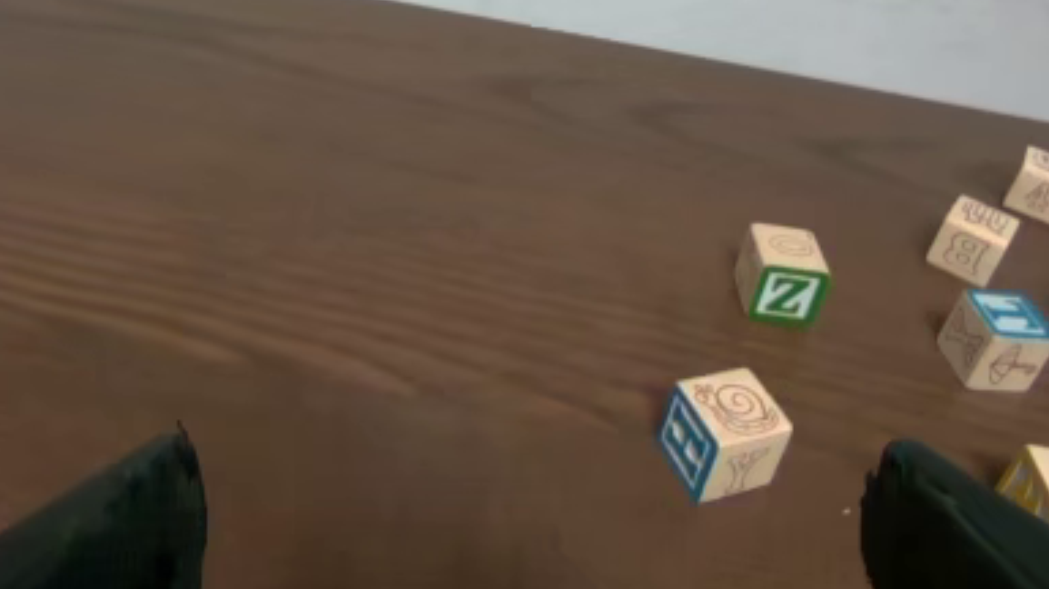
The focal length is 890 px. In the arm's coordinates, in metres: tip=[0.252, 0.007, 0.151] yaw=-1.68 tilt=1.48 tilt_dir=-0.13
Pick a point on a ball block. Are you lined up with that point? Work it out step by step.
Ball block: at (995, 336)
Going straight down, the gripper lands: below the image
Gap right in the image: about 0.208 m
Gap up in the image: about 0.200 m
Image right, in the arm's axes = (cos(yaw), sin(yaw)) = (cos(-1.68), sin(-1.68)) = (-0.109, -0.994)
Image up, in the arm's axes = (-sin(yaw), cos(yaw)) = (0.994, -0.109)
Move = gap right * image right + gap up * image up = 0.208 * (-0.109, -0.994) + 0.200 * (0.994, -0.109) = (0.176, -0.229) m
Target = tip + move = (0.252, 0.007) + (0.176, -0.229) = (0.428, -0.222) m
Length of the move = sqrt(0.176^2 + (-0.229)^2) = 0.289 m
Lined up (within 0.02 m)? 0.289 >= 0.02, so no
